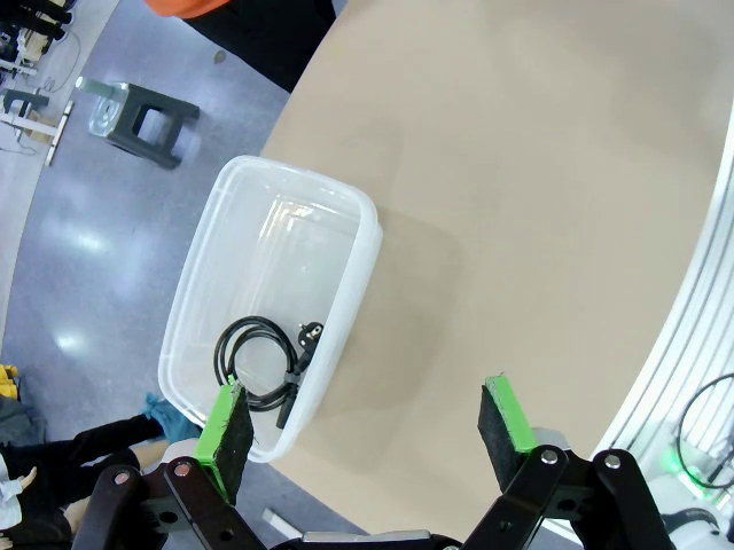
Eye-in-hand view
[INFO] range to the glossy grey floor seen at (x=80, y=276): 207 centimeters
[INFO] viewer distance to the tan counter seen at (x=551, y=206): 46 centimeters
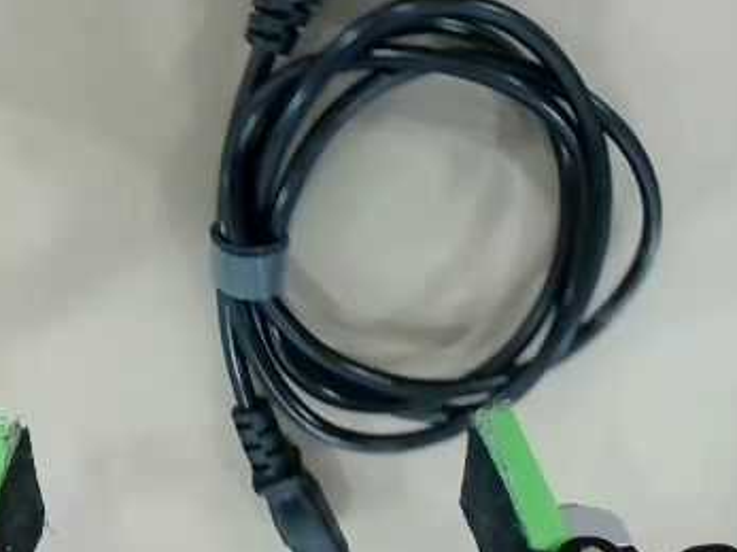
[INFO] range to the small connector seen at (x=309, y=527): 23 centimeters
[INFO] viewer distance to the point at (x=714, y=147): 23 centimeters
